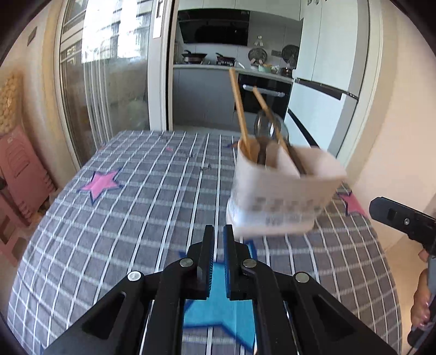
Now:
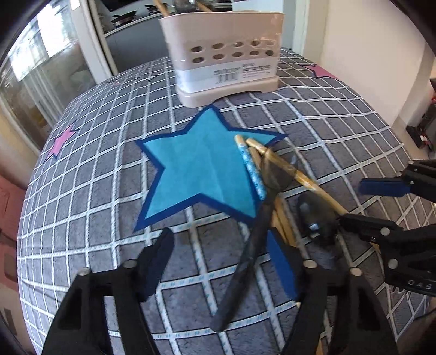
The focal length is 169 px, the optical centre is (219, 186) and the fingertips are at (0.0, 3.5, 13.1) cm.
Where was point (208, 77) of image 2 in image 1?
[259, 220]
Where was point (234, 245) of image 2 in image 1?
out of view
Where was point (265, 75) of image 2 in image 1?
[304, 223]
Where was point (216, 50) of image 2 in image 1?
[275, 203]
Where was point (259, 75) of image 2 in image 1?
[300, 222]
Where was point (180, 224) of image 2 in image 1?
[202, 336]
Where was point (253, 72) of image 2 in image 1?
[296, 221]
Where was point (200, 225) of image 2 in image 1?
[215, 344]
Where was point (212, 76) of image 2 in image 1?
[263, 220]
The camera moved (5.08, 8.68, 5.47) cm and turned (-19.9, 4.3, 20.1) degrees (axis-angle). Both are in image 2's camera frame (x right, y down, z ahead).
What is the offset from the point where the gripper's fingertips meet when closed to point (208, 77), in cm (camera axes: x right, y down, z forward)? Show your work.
Match in image 1: (259, 220)
Lens distortion: too large to triangulate
Estimated depth ≈ 17.9 cm
Right of the camera ≈ -1.4 cm
Down from the camera ≈ -13.6 cm
Offset = (right, down, depth) - fingertips = (-1.4, -13.6, 17.9) - (0.0, 3.5, 13.1) = (-1.4, -17.1, 4.8) cm
Between the fingers? no
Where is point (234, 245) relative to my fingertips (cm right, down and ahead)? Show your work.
Match in image 1: out of view, so can't triangulate
Estimated depth ≈ 12.1 cm
Right of the camera ≈ 1.1 cm
Down from the camera ≈ 4.4 cm
Offset = (right, down, depth) - fingertips = (1.1, 4.4, 12.1) - (0.0, 3.5, 13.1) = (1.1, 0.9, -1.0) cm
Between the fingers? yes
